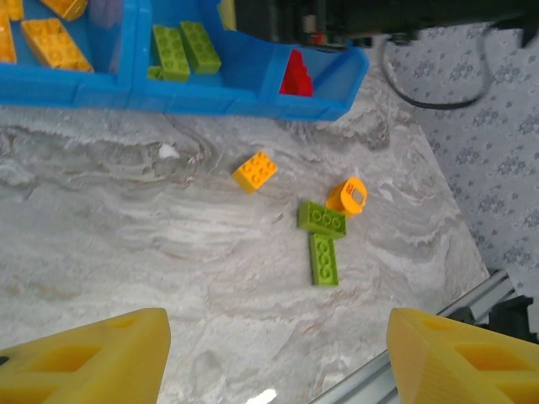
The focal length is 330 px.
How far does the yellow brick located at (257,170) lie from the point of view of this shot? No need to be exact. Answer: 39cm
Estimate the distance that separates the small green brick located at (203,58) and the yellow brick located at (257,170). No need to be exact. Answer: 15cm
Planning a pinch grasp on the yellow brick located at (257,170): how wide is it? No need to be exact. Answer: 3cm
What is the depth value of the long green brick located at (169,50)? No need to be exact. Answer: 37cm
